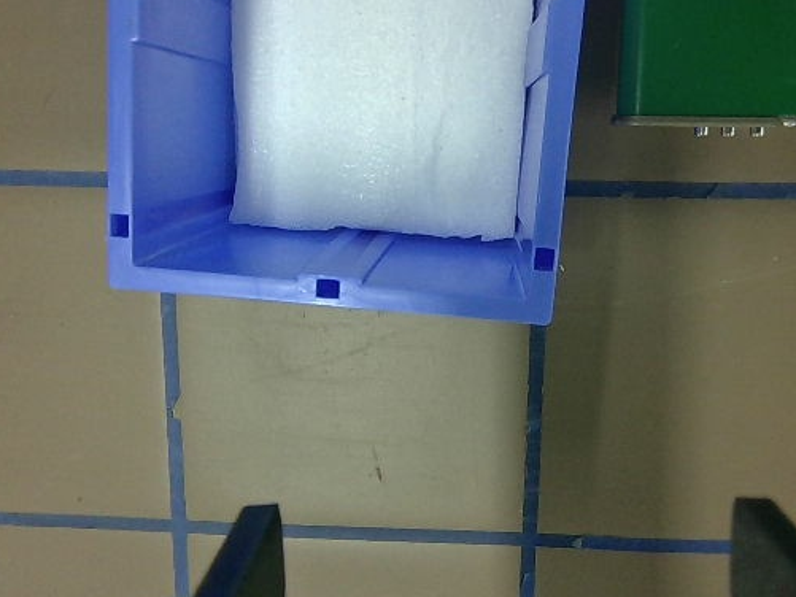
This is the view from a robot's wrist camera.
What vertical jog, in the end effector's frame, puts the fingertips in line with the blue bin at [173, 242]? up: 0.041m
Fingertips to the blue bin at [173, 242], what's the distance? 0.259m
